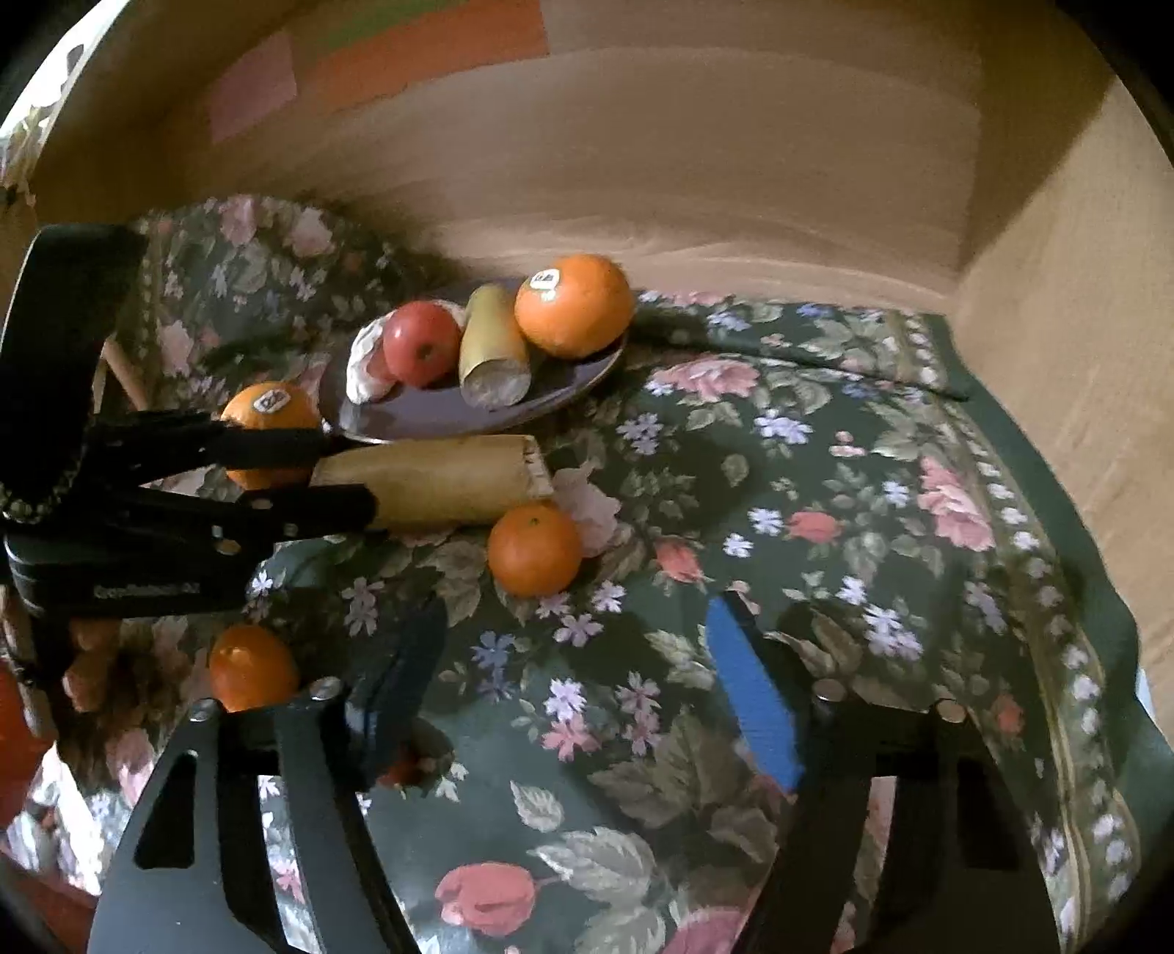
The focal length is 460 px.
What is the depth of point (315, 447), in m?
0.187
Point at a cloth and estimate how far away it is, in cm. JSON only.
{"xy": [843, 478], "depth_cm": 18.7}
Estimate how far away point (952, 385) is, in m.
0.219
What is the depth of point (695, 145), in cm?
23.9
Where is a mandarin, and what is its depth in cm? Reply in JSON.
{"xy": [535, 549], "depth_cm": 14.9}
